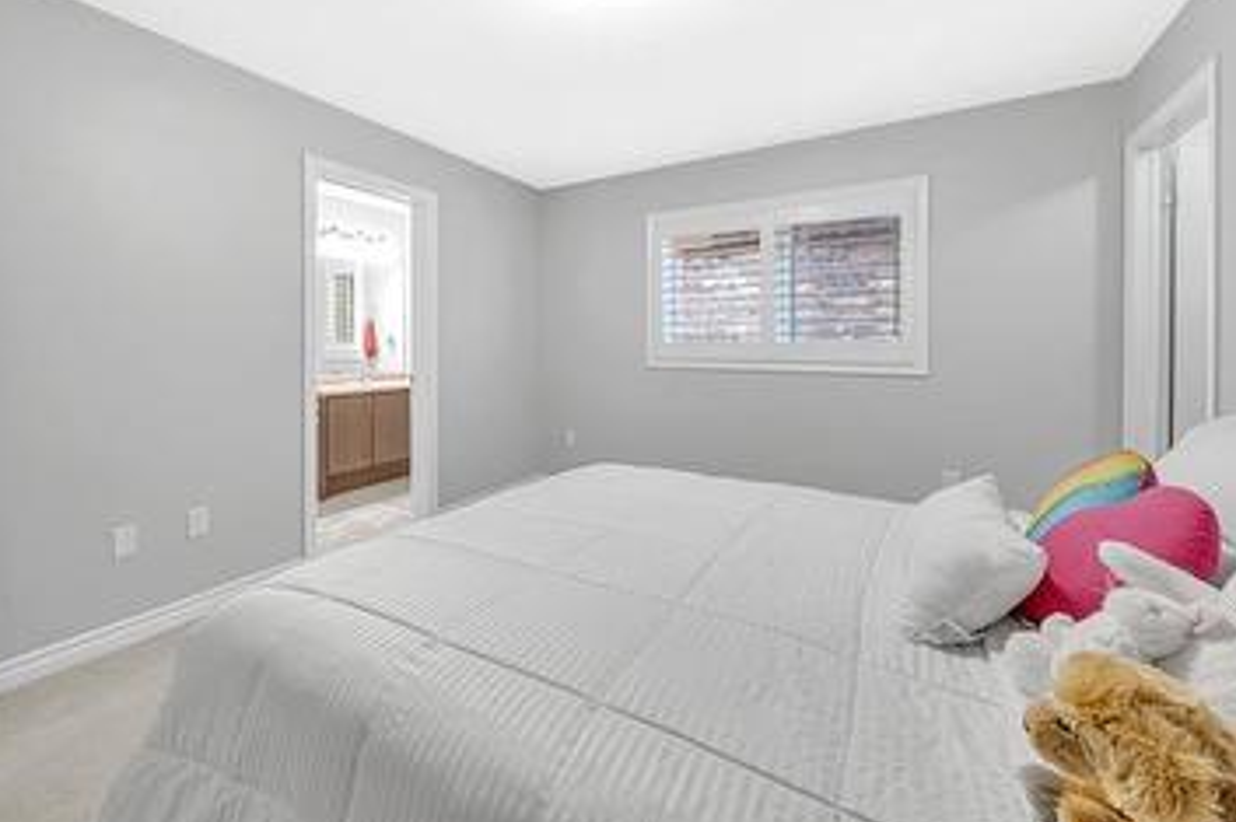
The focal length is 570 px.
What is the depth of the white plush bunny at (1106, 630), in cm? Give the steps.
Edge pixels: (1001, 660), (1201, 612)
True size ≈ 29.3 cm
Apparent size = sqrt((1201 - 1001)^2 + (660 - 612)^2) = 206 px
Distance from the camera = focal length * true size / apparent size = 570 * 29.3 / 206 = 81.1 cm
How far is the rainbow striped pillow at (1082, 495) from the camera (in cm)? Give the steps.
Edge pixels: (1025, 523), (1152, 464)
True size ≈ 32.0 cm
Apparent size = sqrt((1152 - 1025)^2 + (523 - 464)^2) = 140 px
Distance from the camera = focal length * true size / apparent size = 570 * 32.0 / 140 = 130.3 cm
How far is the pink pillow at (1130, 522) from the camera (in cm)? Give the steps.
Edge pixels: (1018, 607), (1223, 553)
True size ≈ 38.0 cm
Apparent size = sqrt((1223 - 1018)^2 + (607 - 553)^2) = 212 px
Distance from the camera = focal length * true size / apparent size = 570 * 38.0 / 212 = 102.2 cm
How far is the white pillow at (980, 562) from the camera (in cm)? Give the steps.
Edge pixels: (971, 477), (971, 645)
True size ≈ 31.5 cm
Apparent size = 645 - 477 = 168 px
Distance from the camera = focal length * true size / apparent size = 570 * 31.5 / 168 = 106.9 cm
